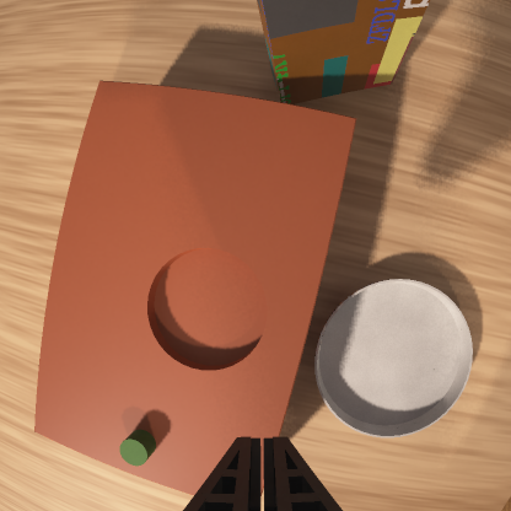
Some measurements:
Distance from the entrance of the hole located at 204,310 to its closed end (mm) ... 8
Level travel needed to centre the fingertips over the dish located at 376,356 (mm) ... 56
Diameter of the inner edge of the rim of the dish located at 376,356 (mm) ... 77
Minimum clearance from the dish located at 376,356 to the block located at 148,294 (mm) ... 7
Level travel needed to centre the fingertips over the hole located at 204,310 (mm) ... 44
